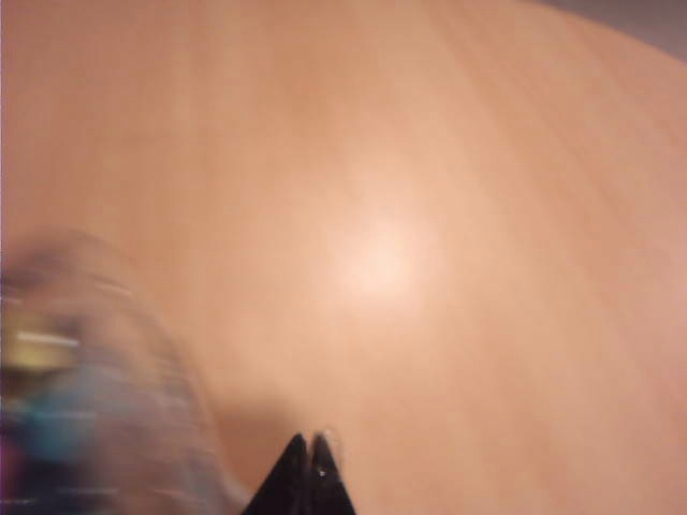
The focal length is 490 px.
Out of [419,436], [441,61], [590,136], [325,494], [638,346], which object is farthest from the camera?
[441,61]

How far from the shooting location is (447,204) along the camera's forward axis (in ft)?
1.182

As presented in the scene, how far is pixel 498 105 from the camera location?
0.435 m

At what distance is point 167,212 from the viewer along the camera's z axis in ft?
1.088

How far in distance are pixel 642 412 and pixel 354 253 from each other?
19.2 cm

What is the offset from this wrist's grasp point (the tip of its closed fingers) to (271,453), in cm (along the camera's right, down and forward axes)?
(-3.1, 6.2, 15.1)

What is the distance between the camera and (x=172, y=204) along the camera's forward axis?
33.7 cm

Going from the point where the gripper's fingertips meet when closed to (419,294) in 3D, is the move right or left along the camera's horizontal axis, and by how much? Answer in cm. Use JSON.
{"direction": "right", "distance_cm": 5.3}

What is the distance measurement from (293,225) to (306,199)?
0.087 ft

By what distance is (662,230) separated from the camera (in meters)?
0.360

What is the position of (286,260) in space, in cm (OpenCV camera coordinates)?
(-4.2, 0.3, 32.0)

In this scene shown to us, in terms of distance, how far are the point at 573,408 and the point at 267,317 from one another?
18.3 cm

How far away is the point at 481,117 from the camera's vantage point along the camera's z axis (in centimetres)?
42.3

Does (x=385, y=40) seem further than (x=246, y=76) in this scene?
Yes

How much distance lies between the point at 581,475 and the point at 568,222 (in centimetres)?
17.7

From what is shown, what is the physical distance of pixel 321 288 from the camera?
31.0 centimetres

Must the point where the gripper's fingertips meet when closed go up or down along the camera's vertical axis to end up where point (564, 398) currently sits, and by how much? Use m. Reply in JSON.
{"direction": "down", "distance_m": 0.044}

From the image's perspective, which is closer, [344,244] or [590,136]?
[344,244]

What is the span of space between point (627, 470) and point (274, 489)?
0.250 meters

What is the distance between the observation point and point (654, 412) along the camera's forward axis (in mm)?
278

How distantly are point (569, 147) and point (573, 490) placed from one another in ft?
0.889

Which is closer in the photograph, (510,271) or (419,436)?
(419,436)

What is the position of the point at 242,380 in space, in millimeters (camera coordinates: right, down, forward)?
(-59, 69, 270)

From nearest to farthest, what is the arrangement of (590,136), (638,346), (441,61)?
(638,346)
(590,136)
(441,61)

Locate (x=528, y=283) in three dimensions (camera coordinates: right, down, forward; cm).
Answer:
(11.8, 1.8, 32.4)

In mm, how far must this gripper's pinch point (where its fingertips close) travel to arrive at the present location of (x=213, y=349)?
196

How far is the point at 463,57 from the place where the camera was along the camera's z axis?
47.5 centimetres
